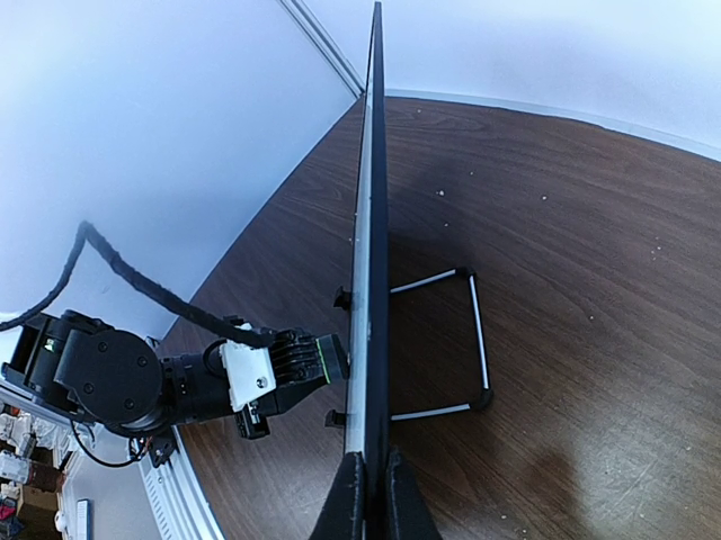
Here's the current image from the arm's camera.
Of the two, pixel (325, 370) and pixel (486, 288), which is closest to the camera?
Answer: Pixel (325, 370).
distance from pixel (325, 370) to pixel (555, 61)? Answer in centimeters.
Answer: Approx. 44.5cm.
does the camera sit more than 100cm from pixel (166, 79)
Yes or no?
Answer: No.
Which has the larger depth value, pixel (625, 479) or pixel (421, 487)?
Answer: Pixel (421, 487).
